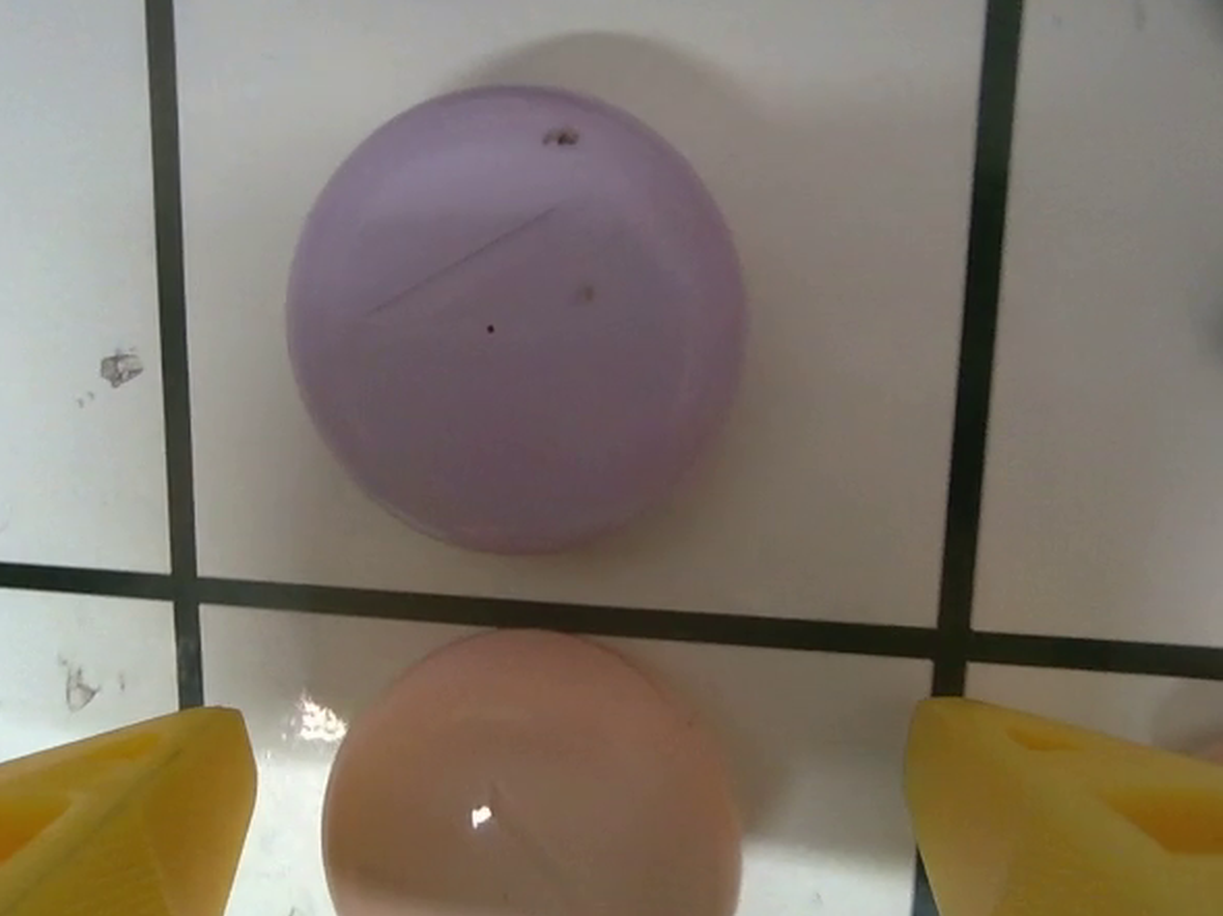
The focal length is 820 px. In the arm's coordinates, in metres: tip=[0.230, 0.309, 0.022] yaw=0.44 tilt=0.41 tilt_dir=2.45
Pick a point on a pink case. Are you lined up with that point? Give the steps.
Pink case: pixel (529, 788)
Spot straight below the gripper: (577, 745)
Offset right in the image ≈ -0.005 m
Offset up in the image ≈ -0.004 m
Image right, in the arm's axes = (cos(yaw), sin(yaw)) = (cos(0.44), sin(0.44)) = (0.905, 0.426)
Image up, in the arm's axes = (-sin(yaw), cos(yaw)) = (-0.426, 0.905)
Move = offset right * image right + offset up * image up = -0.005 * (0.905, 0.426) + (-0.004) * (-0.426, 0.905) = (-0.003, -0.006) m
New position = tip + move = (0.230, 0.309) + (-0.003, -0.006) = (0.227, 0.303) m
Length of the move = sqrt((-0.003)^2 + (-0.006)^2) = 0.007 m
Lined up (within 0.02 m)? 0.007 < 0.02, so yes
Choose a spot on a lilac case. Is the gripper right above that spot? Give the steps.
Lilac case: pixel (515, 316)
Spot straight below the gripper: (577, 745)
Offset right in the image ≈ -0.004 m
Offset up in the image ≈ 0.048 m
Image right, in the arm's axes = (cos(yaw), sin(yaw)) = (cos(0.44), sin(0.44)) = (0.905, 0.426)
Image up, in the arm's axes = (-sin(yaw), cos(yaw)) = (-0.426, 0.905)
Move = offset right * image right + offset up * image up = -0.004 * (0.905, 0.426) + 0.048 * (-0.426, 0.905) = (-0.024, 0.042) m
New position = tip + move = (0.230, 0.309) + (-0.024, 0.042) = (0.206, 0.351) m
Length of the move = sqrt((-0.024)^2 + 0.042^2) = 0.048 m
Lined up (within 0.02 m)? 0.048 >= 0.02, so no
